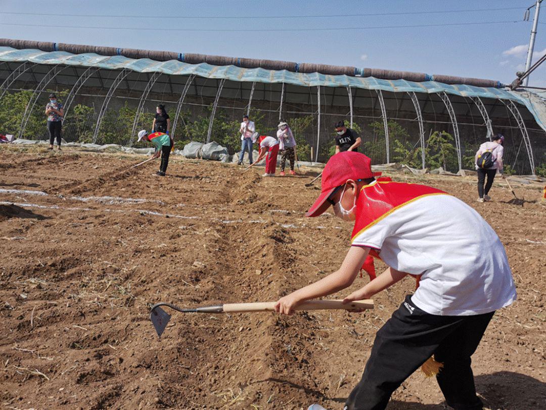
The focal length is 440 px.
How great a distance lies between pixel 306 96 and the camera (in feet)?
74.6

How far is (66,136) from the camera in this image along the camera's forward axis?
66.1ft

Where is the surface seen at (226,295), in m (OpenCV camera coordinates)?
(-0.43, 0.84, 4.09)

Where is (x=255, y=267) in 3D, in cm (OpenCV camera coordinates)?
(-19, 68, 477)

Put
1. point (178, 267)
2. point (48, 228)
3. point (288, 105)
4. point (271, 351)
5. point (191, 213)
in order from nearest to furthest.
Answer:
point (271, 351), point (178, 267), point (48, 228), point (191, 213), point (288, 105)

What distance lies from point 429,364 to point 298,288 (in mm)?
2175

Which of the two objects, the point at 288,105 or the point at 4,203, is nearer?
the point at 4,203

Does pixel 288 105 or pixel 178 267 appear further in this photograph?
pixel 288 105

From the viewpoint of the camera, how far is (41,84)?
22969 mm

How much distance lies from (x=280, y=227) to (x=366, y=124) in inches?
688

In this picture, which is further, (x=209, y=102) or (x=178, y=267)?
(x=209, y=102)

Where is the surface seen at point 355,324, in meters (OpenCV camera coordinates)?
(0.69, 1.01, 3.70)

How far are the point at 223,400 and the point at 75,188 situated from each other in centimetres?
658

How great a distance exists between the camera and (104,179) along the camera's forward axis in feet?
30.7

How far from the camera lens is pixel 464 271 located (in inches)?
70.3

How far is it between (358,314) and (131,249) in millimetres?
2631

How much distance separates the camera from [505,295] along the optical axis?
187 centimetres

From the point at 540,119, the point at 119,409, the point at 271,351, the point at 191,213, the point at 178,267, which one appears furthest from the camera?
the point at 540,119

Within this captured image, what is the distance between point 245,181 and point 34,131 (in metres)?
13.2

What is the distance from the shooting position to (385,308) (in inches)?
159

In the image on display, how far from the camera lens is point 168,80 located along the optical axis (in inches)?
888

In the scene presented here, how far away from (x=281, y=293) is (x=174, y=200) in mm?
4564

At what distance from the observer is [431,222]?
183 cm
